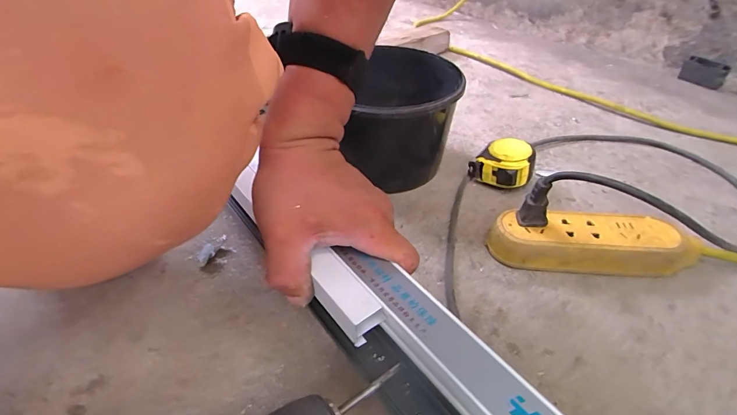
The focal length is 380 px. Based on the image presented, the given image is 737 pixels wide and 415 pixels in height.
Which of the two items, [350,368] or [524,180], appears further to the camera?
[524,180]

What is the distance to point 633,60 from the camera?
719mm

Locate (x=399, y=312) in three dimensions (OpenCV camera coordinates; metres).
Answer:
(0.017, 0.058, 0.214)

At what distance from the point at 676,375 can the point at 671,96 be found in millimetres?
496

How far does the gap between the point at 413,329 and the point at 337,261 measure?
2.55 inches

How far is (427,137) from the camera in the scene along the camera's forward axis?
0.44 metres

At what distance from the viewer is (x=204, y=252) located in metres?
0.37

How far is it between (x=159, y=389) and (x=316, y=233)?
0.593 ft

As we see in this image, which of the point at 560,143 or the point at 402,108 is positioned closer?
the point at 402,108

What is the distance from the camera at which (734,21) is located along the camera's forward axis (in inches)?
21.88

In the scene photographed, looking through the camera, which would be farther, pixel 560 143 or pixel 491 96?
pixel 491 96

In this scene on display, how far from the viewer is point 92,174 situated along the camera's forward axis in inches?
3.50

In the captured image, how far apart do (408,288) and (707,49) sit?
72.4 cm

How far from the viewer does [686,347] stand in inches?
11.50

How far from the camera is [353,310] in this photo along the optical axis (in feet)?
0.70

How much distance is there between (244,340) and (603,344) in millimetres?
282

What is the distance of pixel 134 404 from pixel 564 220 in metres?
0.38

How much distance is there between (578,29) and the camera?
830 millimetres

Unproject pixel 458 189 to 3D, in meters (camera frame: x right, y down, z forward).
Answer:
(0.106, -0.021, 0.454)

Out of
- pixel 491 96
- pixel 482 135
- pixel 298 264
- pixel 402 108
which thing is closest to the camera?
pixel 298 264

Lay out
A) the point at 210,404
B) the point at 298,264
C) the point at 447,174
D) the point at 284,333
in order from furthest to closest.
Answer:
the point at 447,174
the point at 284,333
the point at 210,404
the point at 298,264

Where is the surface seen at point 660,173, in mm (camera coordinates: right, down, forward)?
(334, -39, 440)

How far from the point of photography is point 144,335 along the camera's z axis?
319mm
